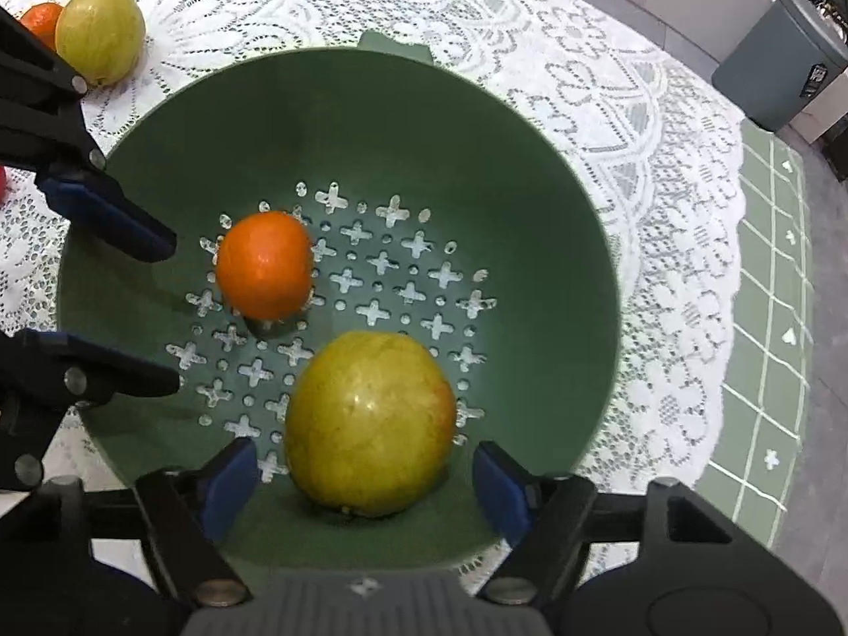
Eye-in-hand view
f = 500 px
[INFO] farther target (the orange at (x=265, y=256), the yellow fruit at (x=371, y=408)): the orange
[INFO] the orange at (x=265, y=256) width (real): 4.0 centimeters
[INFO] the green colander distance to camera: 24.0 centimeters
